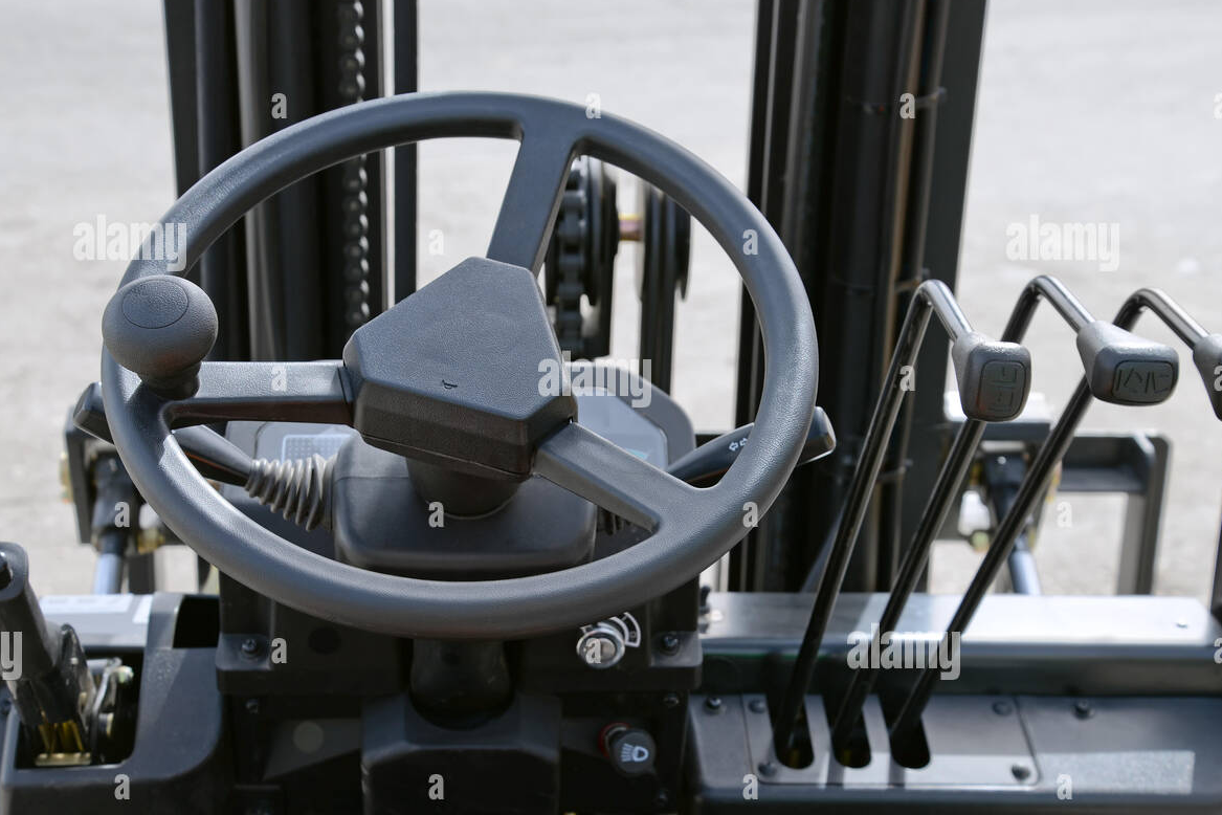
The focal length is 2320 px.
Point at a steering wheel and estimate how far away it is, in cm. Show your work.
Pixel: (450, 376)
Edge pixels: (103, 366), (816, 388)
Size in pixels = sqrt((816 - 103)^2 + (388 - 366)^2) = 713 px
Actual size ≈ 30.7 cm
Distance from the camera = focal length * actual size / size in pixels = 2320 * 30.7 / 713 = 99.9 cm
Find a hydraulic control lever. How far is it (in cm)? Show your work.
Pixel: (1106, 378)
Edge pixels: (831, 742), (1110, 325)
Size in pixels = sqrt((1110 - 831)^2 + (742 - 325)^2) = 502 px
Actual size ≈ 23.7 cm
Distance from the camera = focal length * actual size / size in pixels = 2320 * 23.7 / 502 = 109.5 cm
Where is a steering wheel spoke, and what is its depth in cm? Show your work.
Pixel: (266, 393)
Edge pixels: (164, 402), (348, 390)
Size in pixels = sqrt((348 - 164)^2 + (402 - 390)^2) = 184 px
Actual size ≈ 7.9 cm
Distance from the camera = focal length * actual size / size in pixels = 2320 * 7.9 / 184 = 99.6 cm
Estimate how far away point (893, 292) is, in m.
1.42
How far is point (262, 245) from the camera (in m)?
1.37
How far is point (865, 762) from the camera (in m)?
1.30
